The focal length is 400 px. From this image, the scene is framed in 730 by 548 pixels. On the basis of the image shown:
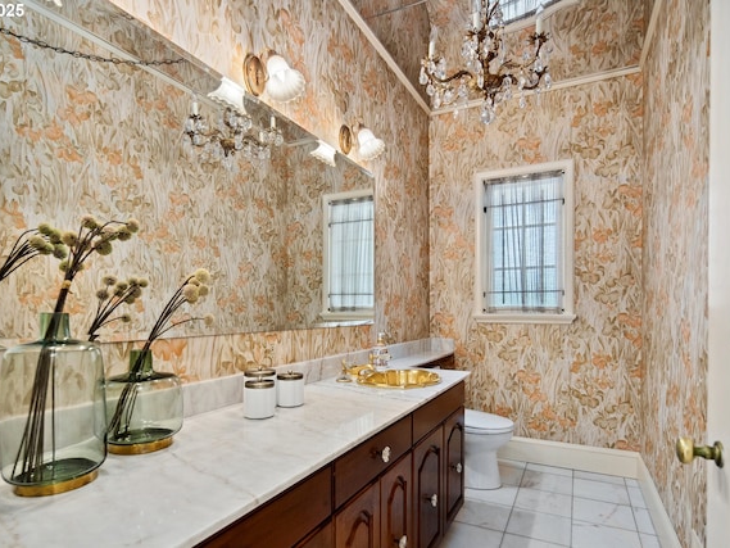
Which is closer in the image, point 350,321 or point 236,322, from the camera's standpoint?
point 236,322

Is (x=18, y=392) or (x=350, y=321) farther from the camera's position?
(x=350, y=321)

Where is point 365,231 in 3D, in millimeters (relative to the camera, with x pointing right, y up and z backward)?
(2, 262, -2499)

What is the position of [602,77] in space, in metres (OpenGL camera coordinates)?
(1.77, 1.46, -2.95)

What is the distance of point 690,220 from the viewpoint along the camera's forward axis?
160 cm

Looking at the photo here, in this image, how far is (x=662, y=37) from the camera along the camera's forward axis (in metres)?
2.20

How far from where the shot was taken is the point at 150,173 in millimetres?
1266

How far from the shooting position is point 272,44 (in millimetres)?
1805

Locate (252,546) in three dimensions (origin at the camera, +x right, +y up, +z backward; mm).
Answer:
(-218, -528, -788)

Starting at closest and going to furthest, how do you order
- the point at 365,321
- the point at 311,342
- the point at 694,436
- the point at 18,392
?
the point at 18,392
the point at 694,436
the point at 311,342
the point at 365,321

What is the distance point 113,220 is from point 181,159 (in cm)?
33

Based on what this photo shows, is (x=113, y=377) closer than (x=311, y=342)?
Yes

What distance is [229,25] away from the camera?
1.56 m

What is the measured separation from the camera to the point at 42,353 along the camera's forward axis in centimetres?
83

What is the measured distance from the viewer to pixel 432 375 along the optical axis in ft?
7.08

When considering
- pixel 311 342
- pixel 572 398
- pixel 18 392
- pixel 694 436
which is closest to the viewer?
pixel 18 392

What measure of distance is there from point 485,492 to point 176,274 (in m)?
2.39

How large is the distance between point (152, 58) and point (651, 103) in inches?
111

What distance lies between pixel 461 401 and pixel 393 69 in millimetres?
2324

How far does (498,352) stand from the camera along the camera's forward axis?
3.24 m

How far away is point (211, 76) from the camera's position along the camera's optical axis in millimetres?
1465

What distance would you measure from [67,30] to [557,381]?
333 cm

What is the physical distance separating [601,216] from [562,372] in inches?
47.7
